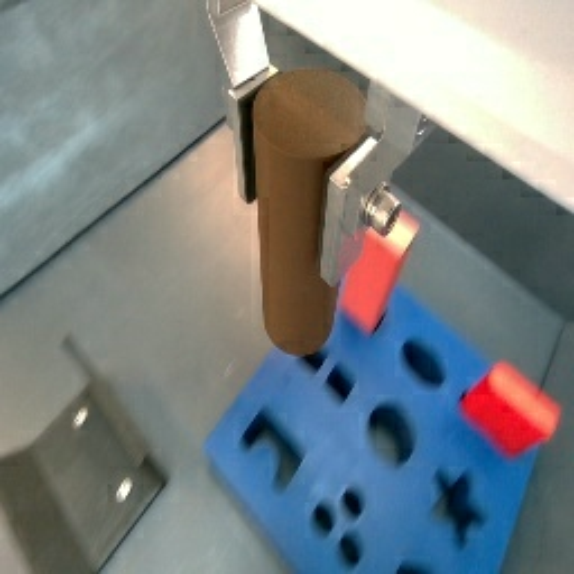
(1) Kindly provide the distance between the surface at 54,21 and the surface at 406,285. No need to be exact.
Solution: 507 millimeters
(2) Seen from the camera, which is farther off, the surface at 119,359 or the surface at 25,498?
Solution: The surface at 119,359
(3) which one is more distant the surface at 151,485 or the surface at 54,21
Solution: The surface at 54,21
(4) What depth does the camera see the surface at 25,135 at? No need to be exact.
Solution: 422 millimeters
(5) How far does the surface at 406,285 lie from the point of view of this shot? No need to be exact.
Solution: 440 millimeters
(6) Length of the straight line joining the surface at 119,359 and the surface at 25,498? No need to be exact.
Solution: 124 millimeters
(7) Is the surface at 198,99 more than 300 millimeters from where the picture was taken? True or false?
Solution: True
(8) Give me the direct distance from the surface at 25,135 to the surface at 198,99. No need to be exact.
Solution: 230 millimeters
